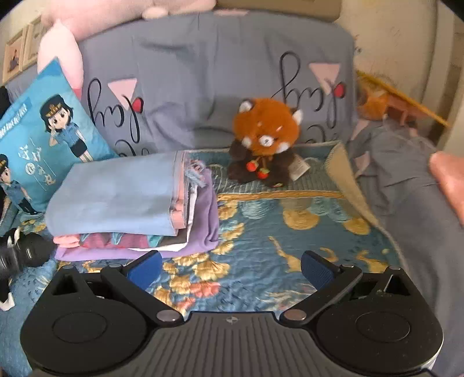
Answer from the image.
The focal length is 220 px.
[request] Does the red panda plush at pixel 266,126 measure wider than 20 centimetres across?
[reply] Nope.
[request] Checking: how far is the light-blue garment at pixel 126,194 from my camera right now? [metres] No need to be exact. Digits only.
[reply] 0.38
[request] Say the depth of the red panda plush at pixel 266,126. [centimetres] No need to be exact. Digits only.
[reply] 43
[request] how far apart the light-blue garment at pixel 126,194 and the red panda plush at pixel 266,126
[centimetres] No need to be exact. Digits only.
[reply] 32
